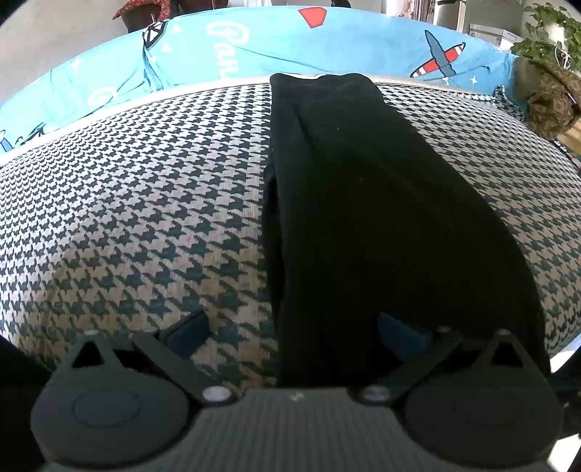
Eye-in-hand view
Depth to the bright turquoise sheet near (254, 47), please.
A: 153.0cm
B: 287.7cm
C: 81.3cm
D: 43.2cm
D
Camera distance of the long black folded garment near (363, 217)?
A: 9.9cm
B: 18.0cm
B
How far is point (317, 151) from me, looking through this camera?
A: 15.2cm
B: 22.8cm
C: 10.1cm
B
What distance separates point (150, 211) from the camera?
A: 23.4cm
B: 46.6cm
C: 11.7cm
A
How much distance separates the camera from point (207, 72)?
A: 44.8cm
B: 13.4cm
C: 29.9cm
D: 20.0cm
A
Work out whether point (454, 221) or point (408, 291) is the more distant one.
A: point (454, 221)
B: point (408, 291)
A
Point (185, 376) and point (342, 308): which of them is farther from the lens?
A: point (342, 308)
B: point (185, 376)
A
